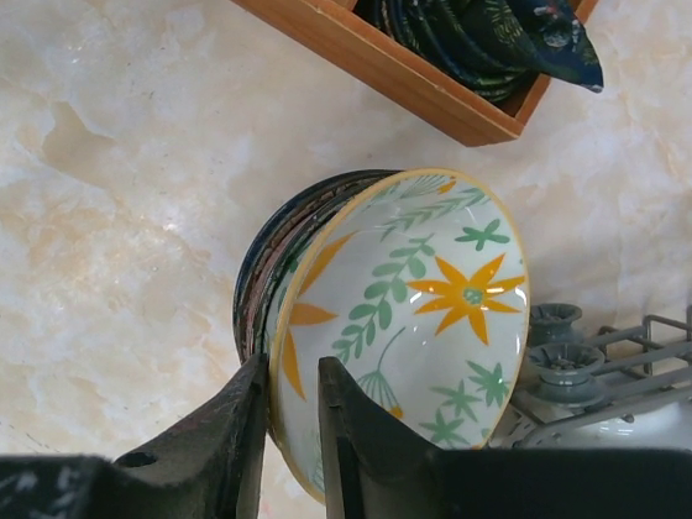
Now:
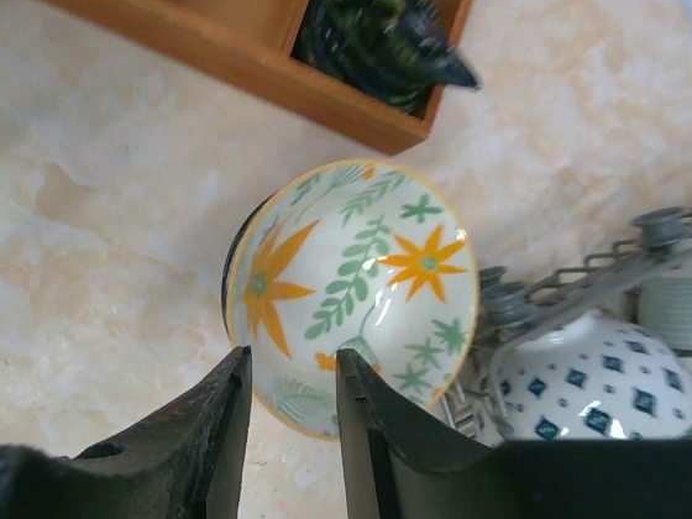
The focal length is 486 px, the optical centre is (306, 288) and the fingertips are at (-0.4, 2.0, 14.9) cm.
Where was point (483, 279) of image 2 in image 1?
[544, 324]
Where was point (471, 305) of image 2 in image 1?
[517, 350]
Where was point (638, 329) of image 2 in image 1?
out of view
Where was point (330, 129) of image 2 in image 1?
[396, 103]
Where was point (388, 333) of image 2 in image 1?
[411, 369]
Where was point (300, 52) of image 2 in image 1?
[369, 1]
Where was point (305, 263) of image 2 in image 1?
[330, 281]
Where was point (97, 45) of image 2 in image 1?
out of view
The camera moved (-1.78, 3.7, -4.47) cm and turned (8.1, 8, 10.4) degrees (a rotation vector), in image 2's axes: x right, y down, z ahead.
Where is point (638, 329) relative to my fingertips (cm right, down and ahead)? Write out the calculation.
Same point in image 1: out of view, so can't triangulate
Depth ≈ 25.4 cm
Right of the camera ≈ 17.6 cm
Down from the camera ≈ 2.2 cm
From the fingertips = (right, down, depth) − fingertips = (17.6, 2.2, 25.4) − (-0.4, 2.0, 14.9) = (18.0, 0.2, 10.5) cm
Between the fingers? no
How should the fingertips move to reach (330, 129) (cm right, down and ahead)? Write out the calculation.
Same point in image 1: (396, 103)
Lens distortion: small
Corrected for the turn = (396, 103) rotated by (-8.1, -8, -10.4) degrees = (298, 173)
Shift in y = 173 − 129 = 44 px
Pixels from centre = 173 − 288 = -115 px
Depth = (focal length × move down − pixels from centre × move ahead) ÷ shift = (486 × 3.7 − (-115) × (-4.47)) ÷ 44 = (1798.2 − 514.05) ÷ 44 = 1284.15 ÷ 44 = 29.2 cm
Right of the camera = (x − centre x) × depth ÷ focal length = (330 − 306) × 29.2 ÷ 486 = 1.4 cm
Down from the camera = (y − centre y) × depth ÷ focal length = (129 − 288) × 29.2 ÷ 486 = -9.6 cm
From the fingertips = (right, down, depth) − fingertips = (1.4, -9.6, 29.2) − (-0.4, 2.0, 14.9) = (1.8, -11.6, 14.3) cm
Between the fingers? no
